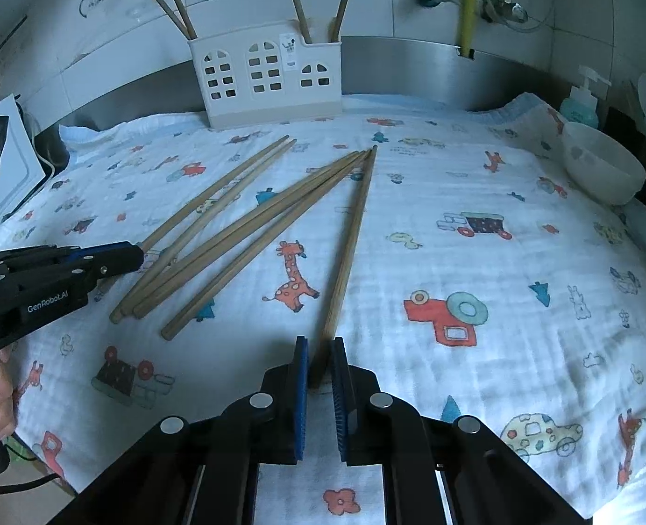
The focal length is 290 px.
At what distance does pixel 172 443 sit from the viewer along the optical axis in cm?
5.5

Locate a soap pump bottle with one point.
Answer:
(582, 101)

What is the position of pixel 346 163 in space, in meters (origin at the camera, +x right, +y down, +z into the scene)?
(0.021, -0.088, 0.245)

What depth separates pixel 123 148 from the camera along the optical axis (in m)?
0.385

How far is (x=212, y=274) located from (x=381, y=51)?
418mm

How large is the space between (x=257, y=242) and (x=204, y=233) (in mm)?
45

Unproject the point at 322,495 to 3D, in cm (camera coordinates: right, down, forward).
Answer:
(0.0, 8.6, 8.1)

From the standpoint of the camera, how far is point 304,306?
0.146 m

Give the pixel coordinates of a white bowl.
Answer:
[601, 169]

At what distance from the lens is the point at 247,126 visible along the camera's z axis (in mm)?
348

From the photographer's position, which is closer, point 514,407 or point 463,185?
point 514,407

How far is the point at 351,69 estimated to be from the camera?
1.245 feet

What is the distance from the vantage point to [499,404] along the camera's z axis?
0.099 metres

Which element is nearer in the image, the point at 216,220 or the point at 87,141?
the point at 216,220

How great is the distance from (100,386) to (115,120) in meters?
0.539

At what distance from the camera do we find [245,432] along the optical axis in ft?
0.199

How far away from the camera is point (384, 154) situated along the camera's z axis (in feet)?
0.859

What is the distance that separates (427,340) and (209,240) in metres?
0.149

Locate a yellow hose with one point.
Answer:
[468, 3]

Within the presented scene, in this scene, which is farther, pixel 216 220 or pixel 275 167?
pixel 275 167
